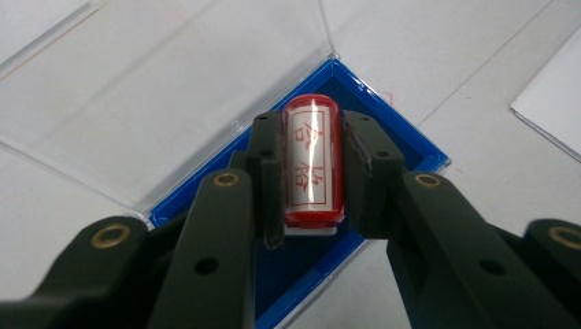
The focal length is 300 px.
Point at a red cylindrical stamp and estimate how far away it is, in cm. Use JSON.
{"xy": [311, 119], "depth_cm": 10.6}
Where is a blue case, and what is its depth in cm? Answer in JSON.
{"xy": [295, 266], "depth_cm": 14.1}
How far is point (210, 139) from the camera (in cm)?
17.7
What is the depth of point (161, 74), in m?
0.19
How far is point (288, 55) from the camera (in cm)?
18.8
